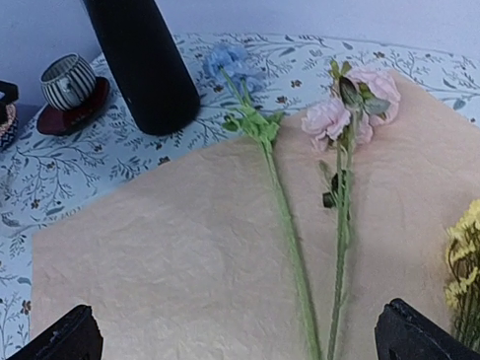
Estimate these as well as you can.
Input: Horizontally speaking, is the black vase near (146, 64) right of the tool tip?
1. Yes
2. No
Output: 2
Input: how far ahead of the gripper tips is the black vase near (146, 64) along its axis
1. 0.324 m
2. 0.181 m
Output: 1
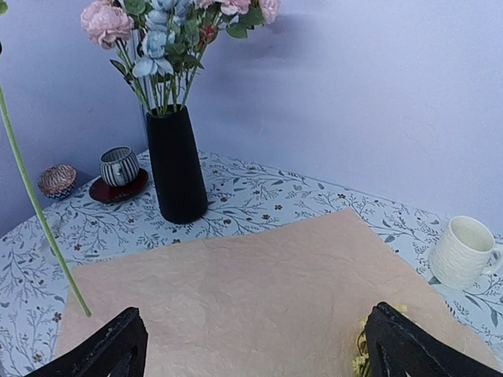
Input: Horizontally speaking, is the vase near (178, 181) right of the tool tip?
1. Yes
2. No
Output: 2
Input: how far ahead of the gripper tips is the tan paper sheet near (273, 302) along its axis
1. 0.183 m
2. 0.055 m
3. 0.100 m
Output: 1
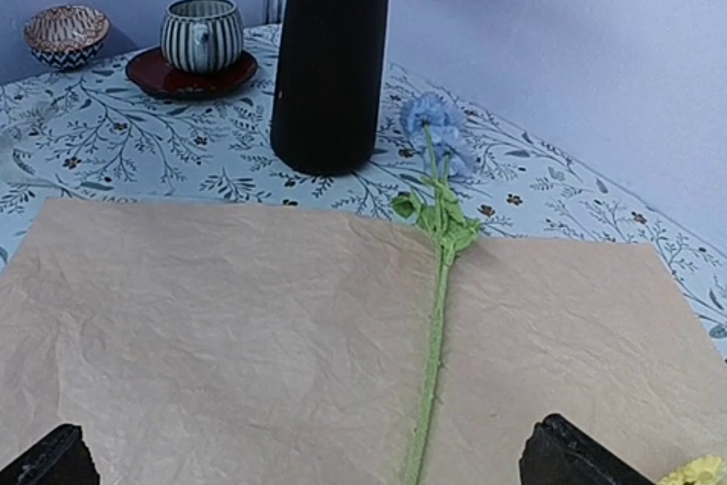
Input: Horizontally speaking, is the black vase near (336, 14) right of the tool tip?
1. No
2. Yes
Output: 2
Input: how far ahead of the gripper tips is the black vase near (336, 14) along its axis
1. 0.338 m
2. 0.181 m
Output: 1
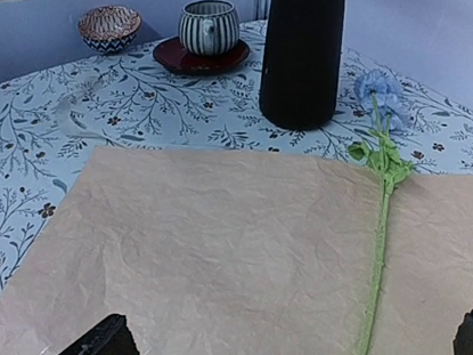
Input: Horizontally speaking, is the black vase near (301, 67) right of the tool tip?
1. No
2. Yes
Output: 2
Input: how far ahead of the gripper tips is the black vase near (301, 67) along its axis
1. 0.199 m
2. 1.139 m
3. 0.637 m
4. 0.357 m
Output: 4
